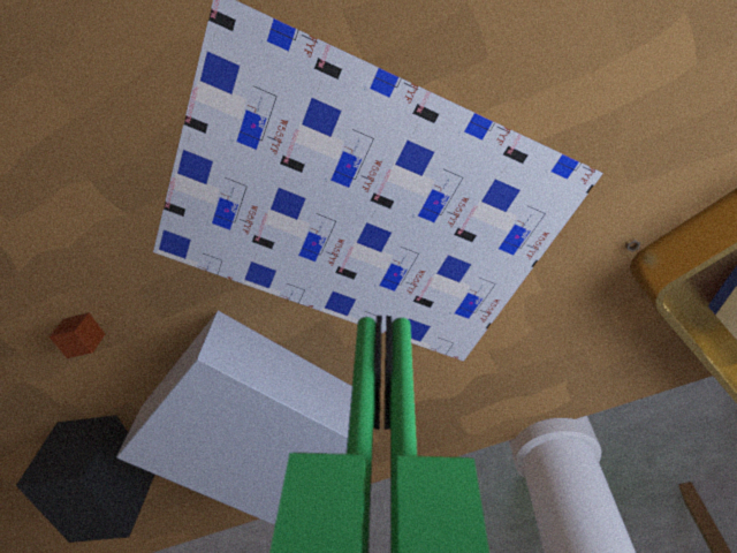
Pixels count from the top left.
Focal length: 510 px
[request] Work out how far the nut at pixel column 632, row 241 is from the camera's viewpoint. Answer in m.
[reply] 0.412 metres
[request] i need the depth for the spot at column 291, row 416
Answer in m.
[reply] 0.448 metres
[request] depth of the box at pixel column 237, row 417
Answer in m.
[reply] 0.450 metres
